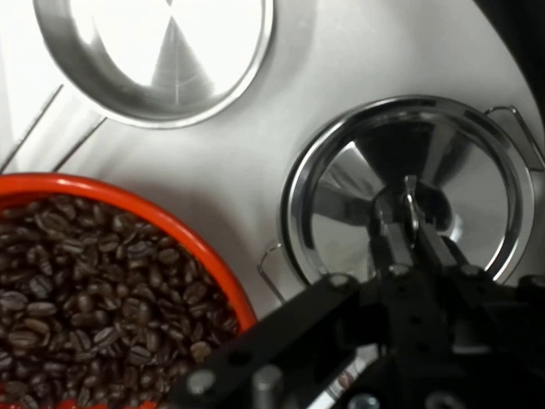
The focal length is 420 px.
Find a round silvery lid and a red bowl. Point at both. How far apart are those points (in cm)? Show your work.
Round silvery lid: pixel (424, 138), depth ~ 17.4 cm
Red bowl: pixel (1, 192), depth ~ 15.5 cm
Difference in the image plane ~ 16.3 cm
Depth difference = 17.4 - 15.5 = 1.9 cm
Total distance = sqrt(difference in the image plane**2 + depth difference**2) = sqrt(16.3**2 + 1.9**2) = 16.4 cm
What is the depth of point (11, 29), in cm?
19.5
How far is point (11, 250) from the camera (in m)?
0.193
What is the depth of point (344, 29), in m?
0.189
